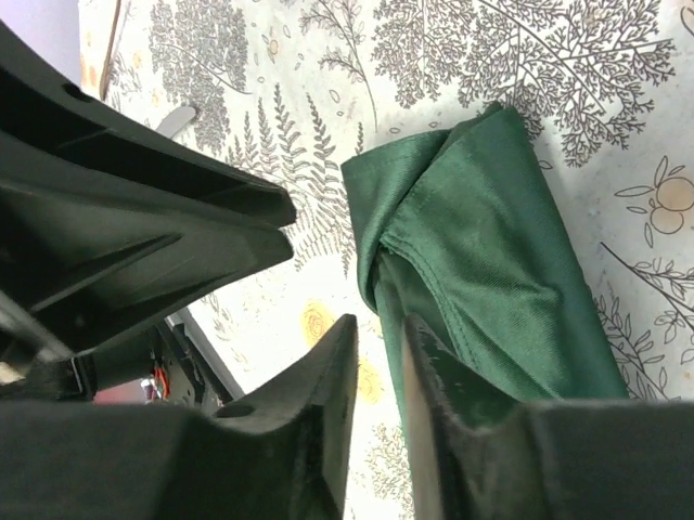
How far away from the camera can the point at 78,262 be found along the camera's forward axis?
15.3 cm

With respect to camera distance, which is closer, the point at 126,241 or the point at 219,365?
the point at 126,241

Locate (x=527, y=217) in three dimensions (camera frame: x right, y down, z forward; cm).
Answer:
(5.7, -1.3, 14.3)

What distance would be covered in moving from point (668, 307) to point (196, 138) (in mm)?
316

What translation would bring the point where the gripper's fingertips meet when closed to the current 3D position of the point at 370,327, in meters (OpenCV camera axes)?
(0.002, 0.014, 0.088)

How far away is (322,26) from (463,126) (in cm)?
11.1

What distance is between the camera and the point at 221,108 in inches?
12.41

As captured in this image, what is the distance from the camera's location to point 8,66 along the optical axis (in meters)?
0.15

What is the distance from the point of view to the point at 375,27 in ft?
0.66

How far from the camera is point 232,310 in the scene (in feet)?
1.17

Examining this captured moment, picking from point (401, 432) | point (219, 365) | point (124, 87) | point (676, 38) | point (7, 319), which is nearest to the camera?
point (676, 38)

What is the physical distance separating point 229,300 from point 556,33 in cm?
28.2

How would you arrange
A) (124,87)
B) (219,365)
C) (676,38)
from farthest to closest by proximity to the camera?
1. (124,87)
2. (219,365)
3. (676,38)

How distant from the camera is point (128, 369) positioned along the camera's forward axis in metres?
0.45

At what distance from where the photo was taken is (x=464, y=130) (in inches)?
5.89

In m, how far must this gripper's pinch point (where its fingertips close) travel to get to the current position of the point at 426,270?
0.04

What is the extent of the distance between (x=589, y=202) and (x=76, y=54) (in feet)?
2.02

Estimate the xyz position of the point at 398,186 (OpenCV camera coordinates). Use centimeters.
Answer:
(1.9, -2.6, 16.7)

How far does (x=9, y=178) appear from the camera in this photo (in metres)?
0.12

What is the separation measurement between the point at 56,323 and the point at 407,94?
0.15m

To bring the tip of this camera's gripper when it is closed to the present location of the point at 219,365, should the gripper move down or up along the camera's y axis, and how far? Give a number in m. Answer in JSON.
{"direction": "down", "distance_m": 0.067}

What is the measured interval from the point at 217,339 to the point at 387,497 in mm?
196

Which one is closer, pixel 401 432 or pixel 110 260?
pixel 110 260

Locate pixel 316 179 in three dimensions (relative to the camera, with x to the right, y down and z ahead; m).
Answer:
(-0.016, -0.043, 0.251)

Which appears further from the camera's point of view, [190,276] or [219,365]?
[219,365]

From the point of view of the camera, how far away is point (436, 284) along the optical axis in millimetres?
175

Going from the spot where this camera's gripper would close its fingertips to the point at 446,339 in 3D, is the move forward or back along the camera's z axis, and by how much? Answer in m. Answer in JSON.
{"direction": "forward", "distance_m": 0.031}
